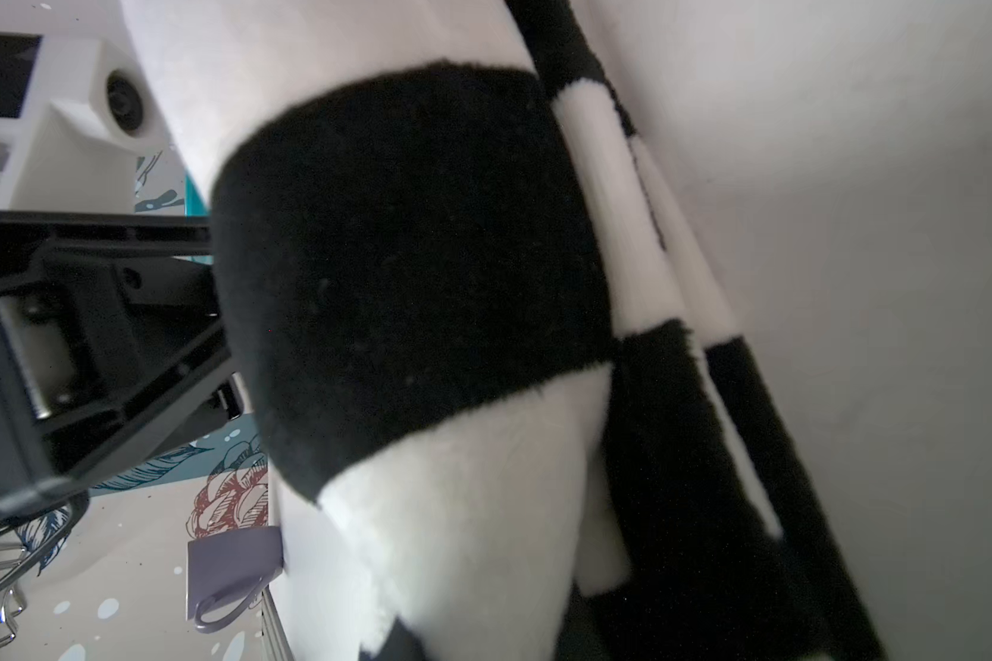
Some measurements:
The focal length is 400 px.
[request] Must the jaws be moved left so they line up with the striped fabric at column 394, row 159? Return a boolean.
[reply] True
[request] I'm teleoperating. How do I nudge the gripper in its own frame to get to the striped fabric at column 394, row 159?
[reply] Left by 1.6 cm, then up by 7.8 cm, then forward by 0.7 cm
